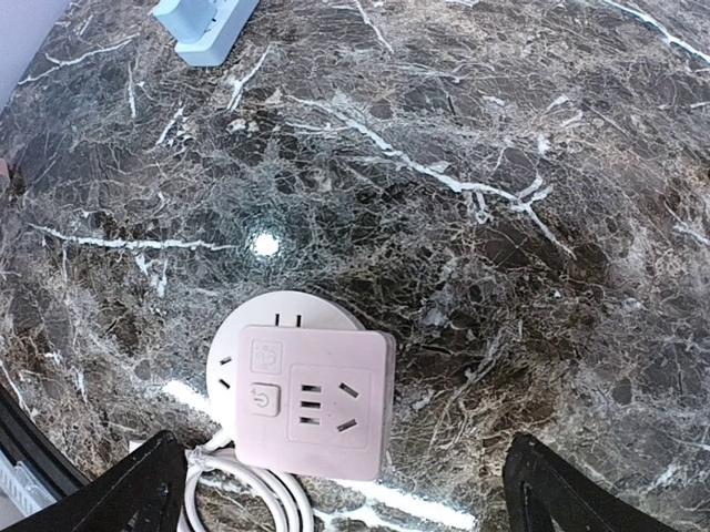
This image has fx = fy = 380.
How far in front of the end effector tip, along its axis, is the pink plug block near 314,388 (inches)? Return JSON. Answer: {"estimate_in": 1.7}
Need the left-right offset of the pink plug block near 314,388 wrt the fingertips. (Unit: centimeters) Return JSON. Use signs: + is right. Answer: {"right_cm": -1.2}
